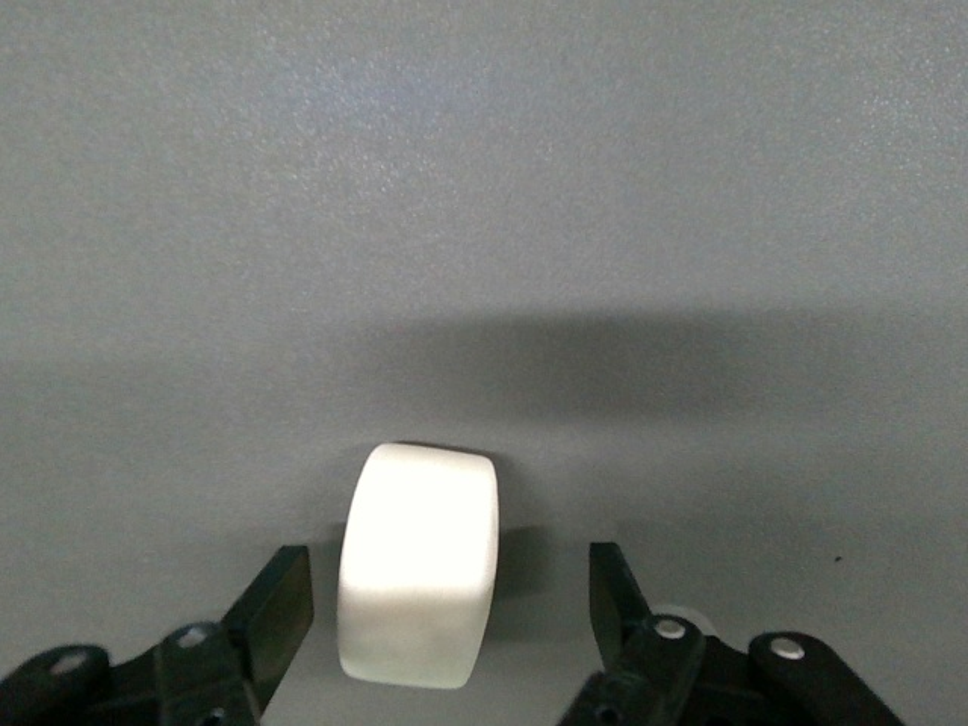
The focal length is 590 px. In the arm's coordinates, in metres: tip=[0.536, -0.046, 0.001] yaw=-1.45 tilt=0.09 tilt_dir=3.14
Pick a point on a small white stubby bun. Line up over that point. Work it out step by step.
Small white stubby bun: pixel (421, 563)
Going straight down, the gripper lands at: (451, 591)
Offset right in the image ≈ -0.004 m
Offset up in the image ≈ 0.023 m
Image right, in the arm's axes = (cos(yaw), sin(yaw)) = (cos(-1.45), sin(-1.45)) = (0.121, -0.993)
Image up, in the arm's axes = (-sin(yaw), cos(yaw)) = (0.993, 0.121)
Move = offset right × image right + offset up × image up = -0.004 × (0.121, -0.993) + 0.023 × (0.993, 0.121) = (0.022, 0.007) m
New position = tip + move = (0.536, -0.046) + (0.022, 0.007) = (0.558, -0.039) m
Length of the move = √(0.022² + 0.007²) = 0.023 m
Lined up to begin with (within 0.02 m)? 0.023 ≥ 0.02, so no
